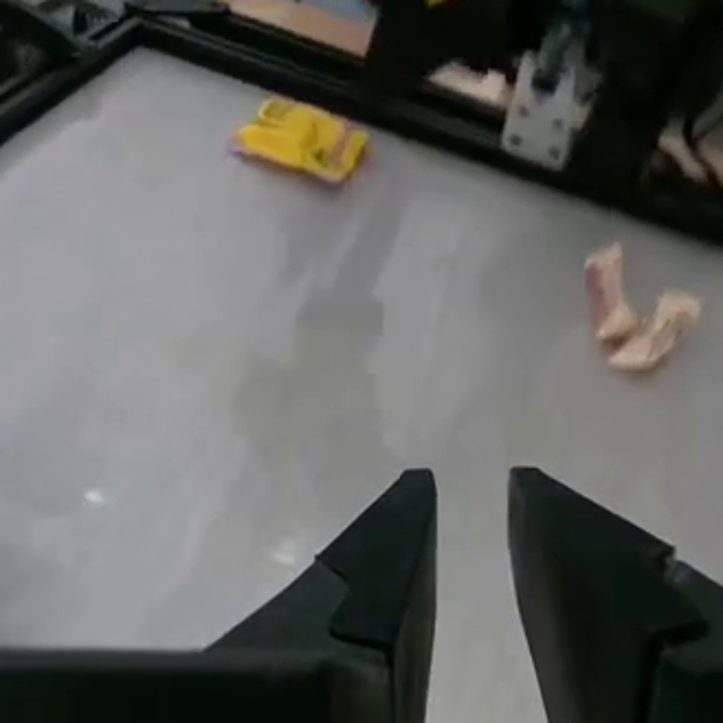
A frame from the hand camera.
[request] is the robot's hand on the left or right of the tan sweet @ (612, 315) in this shot?
Options: left | right
[reply] left
[request] If the yellow packet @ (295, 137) is your reference, is the tan sweet up or down in this image?
Options: down | up
[reply] down
[request] Lateral avoidance of the yellow packet: which direction should the gripper move?
Options: right | left
[reply] right
[request] Would the gripper's fingertips be past the tan sweet after a 0.2 m push forward?
Options: No | Yes
[reply] No
